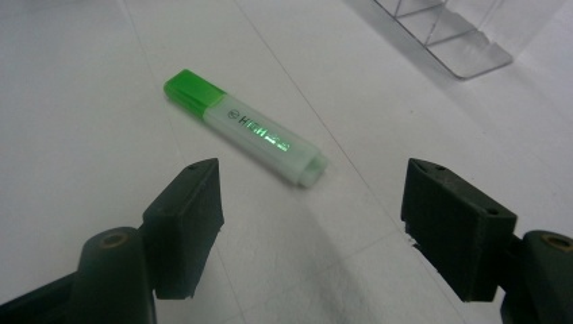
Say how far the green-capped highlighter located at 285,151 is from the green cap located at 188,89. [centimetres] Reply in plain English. Measured in 3D, the distance from the green-capped highlighter located at 285,151 to the green cap located at 188,89 is 8.0cm.
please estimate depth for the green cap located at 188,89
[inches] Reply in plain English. The range from the camera to the green cap located at 188,89 is 7.6in.
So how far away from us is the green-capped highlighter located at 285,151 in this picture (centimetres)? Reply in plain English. Measured from the camera, the green-capped highlighter located at 285,151 is 16.7cm away.
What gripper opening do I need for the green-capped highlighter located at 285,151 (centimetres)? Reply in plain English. Side to side, the width of the green-capped highlighter located at 285,151 is about 2.4cm.
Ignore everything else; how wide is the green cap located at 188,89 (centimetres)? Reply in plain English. The width across the green cap located at 188,89 works out to 2.2cm.
